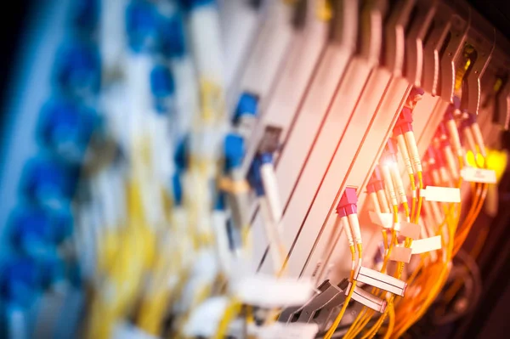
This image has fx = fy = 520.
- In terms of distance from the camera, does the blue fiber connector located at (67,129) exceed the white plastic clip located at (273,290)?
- no
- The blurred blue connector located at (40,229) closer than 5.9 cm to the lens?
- no
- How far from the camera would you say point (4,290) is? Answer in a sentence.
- Seen from the camera, point (4,290) lies at a depth of 14.4 cm.
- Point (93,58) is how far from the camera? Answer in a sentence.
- The range from the camera to point (93,58) is 13.7 cm.
